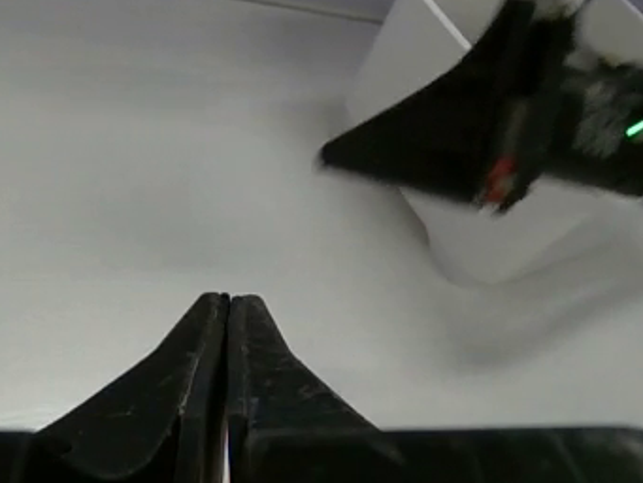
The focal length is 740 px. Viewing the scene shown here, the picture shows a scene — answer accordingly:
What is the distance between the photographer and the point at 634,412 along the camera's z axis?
67.0 centimetres

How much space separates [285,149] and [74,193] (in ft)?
0.681

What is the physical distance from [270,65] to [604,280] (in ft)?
1.309

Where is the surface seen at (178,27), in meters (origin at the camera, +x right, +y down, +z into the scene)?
(-0.138, -0.205, 0.694)

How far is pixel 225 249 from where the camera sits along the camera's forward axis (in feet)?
1.826

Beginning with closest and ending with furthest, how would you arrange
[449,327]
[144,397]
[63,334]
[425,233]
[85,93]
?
1. [144,397]
2. [63,334]
3. [85,93]
4. [449,327]
5. [425,233]

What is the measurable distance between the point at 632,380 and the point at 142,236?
0.463 m

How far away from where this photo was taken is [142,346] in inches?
18.71

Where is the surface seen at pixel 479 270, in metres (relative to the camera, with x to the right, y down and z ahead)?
(0.132, 0.024, 0.637)

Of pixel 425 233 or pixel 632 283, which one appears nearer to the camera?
pixel 425 233

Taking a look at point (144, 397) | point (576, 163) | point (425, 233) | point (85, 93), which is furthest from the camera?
point (425, 233)

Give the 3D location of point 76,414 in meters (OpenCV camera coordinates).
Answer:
(-0.029, 0.020, 0.085)

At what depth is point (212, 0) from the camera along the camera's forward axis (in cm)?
74.6

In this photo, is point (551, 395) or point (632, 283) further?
point (632, 283)

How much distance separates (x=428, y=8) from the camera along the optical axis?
1.902ft

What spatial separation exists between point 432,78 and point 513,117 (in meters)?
0.283

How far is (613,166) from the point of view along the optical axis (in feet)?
1.089

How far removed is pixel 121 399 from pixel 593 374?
0.649 metres

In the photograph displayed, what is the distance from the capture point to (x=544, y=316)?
690 mm

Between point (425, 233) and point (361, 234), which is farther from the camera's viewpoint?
point (425, 233)

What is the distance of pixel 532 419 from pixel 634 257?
0.303 m

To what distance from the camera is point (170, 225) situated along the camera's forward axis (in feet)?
1.792

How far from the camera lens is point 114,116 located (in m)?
0.584
